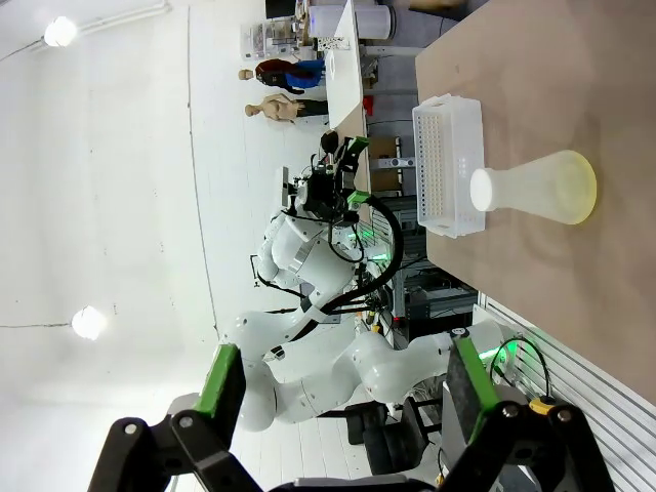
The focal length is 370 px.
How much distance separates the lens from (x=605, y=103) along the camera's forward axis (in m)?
0.353

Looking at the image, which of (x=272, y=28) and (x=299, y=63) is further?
(x=272, y=28)

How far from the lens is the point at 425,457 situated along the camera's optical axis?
256.1cm

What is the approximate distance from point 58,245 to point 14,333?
1.716 metres

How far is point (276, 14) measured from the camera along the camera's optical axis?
364.5 centimetres

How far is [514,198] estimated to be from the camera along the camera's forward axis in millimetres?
386

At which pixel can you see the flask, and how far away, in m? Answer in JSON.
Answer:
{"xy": [539, 188], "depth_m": 0.368}

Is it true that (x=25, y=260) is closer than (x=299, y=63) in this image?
No

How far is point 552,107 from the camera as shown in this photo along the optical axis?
458 millimetres

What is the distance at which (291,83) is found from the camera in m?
3.774

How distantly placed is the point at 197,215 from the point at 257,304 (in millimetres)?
1447

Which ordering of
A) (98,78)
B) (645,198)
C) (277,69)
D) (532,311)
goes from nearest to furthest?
1. (645,198)
2. (532,311)
3. (277,69)
4. (98,78)

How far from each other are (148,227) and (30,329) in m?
2.713

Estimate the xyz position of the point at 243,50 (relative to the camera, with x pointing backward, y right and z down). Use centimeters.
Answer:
(-425.8, -112.4, -262.0)

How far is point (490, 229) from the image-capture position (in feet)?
2.294

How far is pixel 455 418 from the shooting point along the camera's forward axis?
42.90 inches

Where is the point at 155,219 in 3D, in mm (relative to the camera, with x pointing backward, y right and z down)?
(-4570, -2323, -435)

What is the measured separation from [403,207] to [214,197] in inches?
130.28
